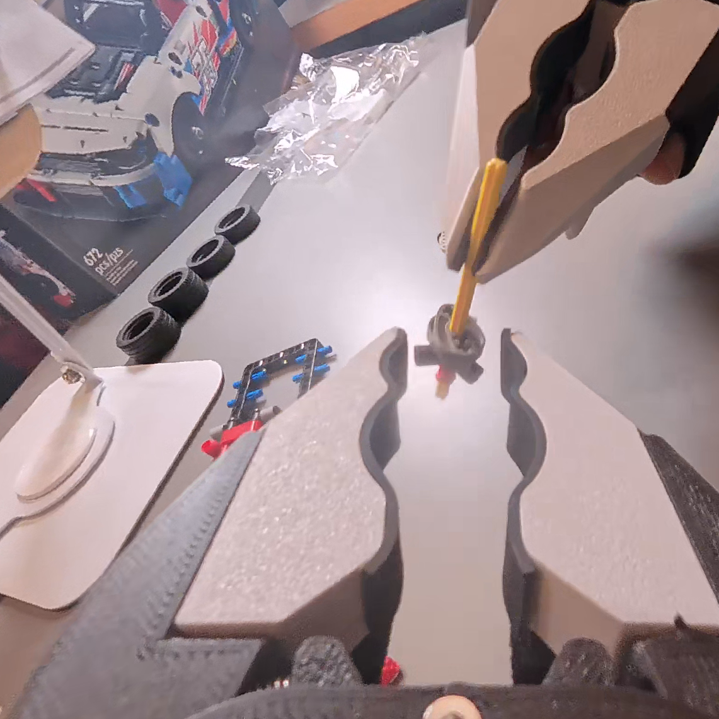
1. Now determine: the spot at pixel (176, 533) or the set box @ (133, 51), which is farther from the camera? Answer in a sentence.
The set box @ (133, 51) is farther.
2. Now determine: the axle @ (481, 222) or the white stand @ (67, 471), which is farther from the camera? Answer in a sentence.
The white stand is farther.
3. Now determine: the spot at pixel (239, 293) or the spot at pixel (687, 613), which is farther from the camera? Answer in a sentence.
The spot at pixel (239, 293) is farther.
4. Now determine: the spot at pixel (563, 62) or the spot at pixel (593, 305), which is farther from the camera? Answer in a sentence.
The spot at pixel (593, 305) is farther.
5. Now determine: the spot at pixel (635, 635) or the spot at pixel (475, 535), which is farther from the camera? Answer in a sentence.
The spot at pixel (475, 535) is farther.
